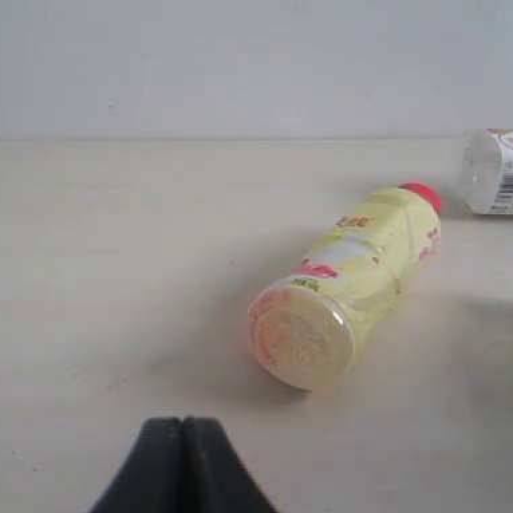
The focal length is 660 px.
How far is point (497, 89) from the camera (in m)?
0.66
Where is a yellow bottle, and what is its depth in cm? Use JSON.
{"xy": [312, 320], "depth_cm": 32.5}
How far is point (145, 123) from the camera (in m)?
0.66
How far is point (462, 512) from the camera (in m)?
0.31
